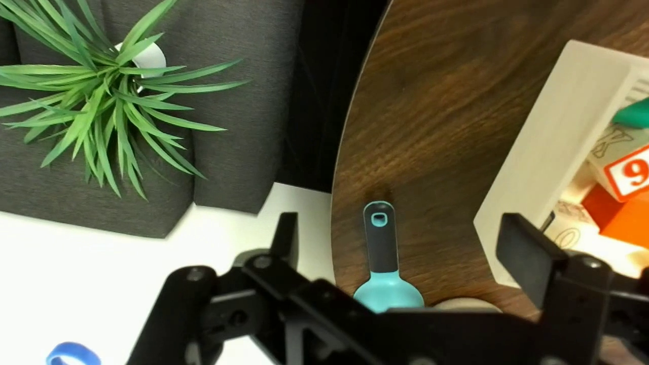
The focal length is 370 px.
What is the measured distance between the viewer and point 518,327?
0.090 metres

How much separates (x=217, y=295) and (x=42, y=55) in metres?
0.977

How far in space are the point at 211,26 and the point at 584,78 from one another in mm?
780

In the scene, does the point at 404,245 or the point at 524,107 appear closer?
the point at 524,107

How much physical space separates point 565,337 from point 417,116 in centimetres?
17.8

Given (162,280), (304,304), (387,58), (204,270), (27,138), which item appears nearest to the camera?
(304,304)

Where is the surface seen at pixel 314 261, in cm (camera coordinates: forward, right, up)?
(109.9, -3.6, -23.1)

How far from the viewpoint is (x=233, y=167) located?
1.028m

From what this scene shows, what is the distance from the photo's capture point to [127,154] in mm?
798

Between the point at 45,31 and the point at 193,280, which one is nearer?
the point at 193,280

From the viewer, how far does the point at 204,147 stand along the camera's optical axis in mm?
990

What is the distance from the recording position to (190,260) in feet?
3.286

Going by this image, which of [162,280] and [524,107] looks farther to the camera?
[162,280]

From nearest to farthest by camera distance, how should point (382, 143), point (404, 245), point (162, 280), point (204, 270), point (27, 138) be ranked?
point (204, 270), point (382, 143), point (404, 245), point (27, 138), point (162, 280)

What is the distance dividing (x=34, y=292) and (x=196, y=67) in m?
0.656

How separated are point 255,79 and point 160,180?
328 millimetres

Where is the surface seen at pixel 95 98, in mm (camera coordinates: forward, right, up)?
(705, -439, 162)

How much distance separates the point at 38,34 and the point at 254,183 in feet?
1.903

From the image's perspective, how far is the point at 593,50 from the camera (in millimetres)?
188

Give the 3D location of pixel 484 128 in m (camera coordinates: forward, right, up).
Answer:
(0.238, 0.101, 0.035)

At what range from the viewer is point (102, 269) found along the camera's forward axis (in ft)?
3.093

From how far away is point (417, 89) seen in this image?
0.752ft

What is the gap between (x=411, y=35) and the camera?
0.703 ft
